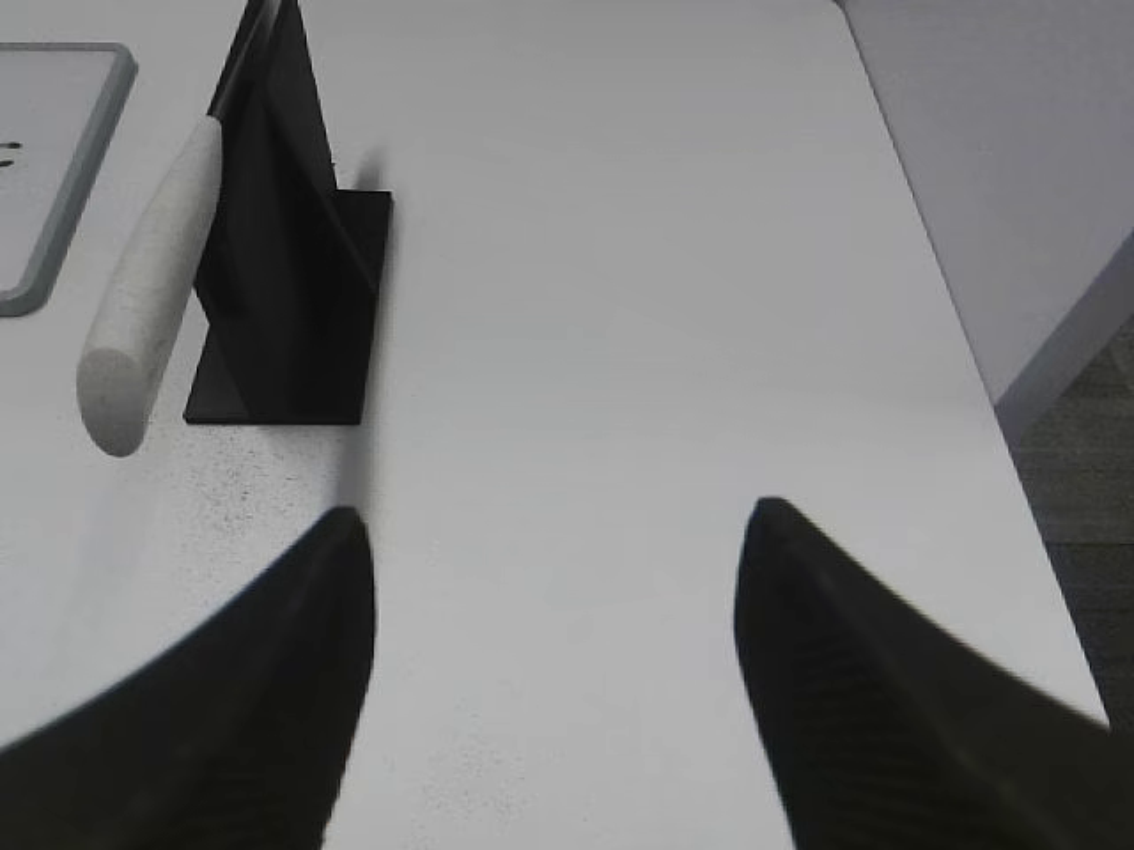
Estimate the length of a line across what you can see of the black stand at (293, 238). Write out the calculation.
Physical size ≈ 17.4 cm
Opposite edges: (278, 424), (309, 57)
Apparent size = sqrt((309 - 278)^2 + (424 - 57)^2) = 368 px
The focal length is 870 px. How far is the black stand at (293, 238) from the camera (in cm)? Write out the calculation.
Depth = focal length * physical size / apparent size = 870 * 17.4 / 368 = 41.1 cm
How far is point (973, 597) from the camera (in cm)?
36.9
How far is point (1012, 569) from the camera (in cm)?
37.8
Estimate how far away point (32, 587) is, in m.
0.352
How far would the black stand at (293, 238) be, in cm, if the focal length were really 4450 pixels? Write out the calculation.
Depth = focal length * physical size / apparent size = 4450 * 17.4 / 368 = 210.4 cm
